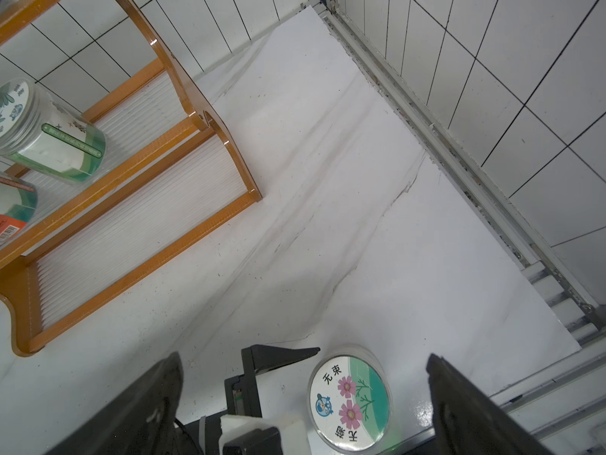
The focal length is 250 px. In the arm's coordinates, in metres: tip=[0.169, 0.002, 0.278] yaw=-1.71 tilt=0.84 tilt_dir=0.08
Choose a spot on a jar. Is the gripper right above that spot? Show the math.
Jar: at (349, 398)
Going straight down, the gripper lands at: (351, 341)
Error right in the picture ≈ 0.001 m
Error up in the picture ≈ -0.044 m
Picture right, in the arm's axes = (cos(yaw), sin(yaw)) = (cos(-1.71), sin(-1.71)) = (-0.139, -0.990)
Picture up, in the arm's axes = (-sin(yaw), cos(yaw)) = (0.990, -0.139)
Move = error right × picture right + error up × picture up = 0.001 × (-0.139, -0.990) + (-0.044) × (0.990, -0.139) = (-0.044, 0.005) m
Goal = tip + move = (0.169, 0.002) + (-0.044, 0.005) = (0.125, 0.007) m
Distance to move = √((-0.044)² + 0.005²) = 0.044 m
Lined up (within 0.02 m)? 0.044 ≥ 0.02, so no
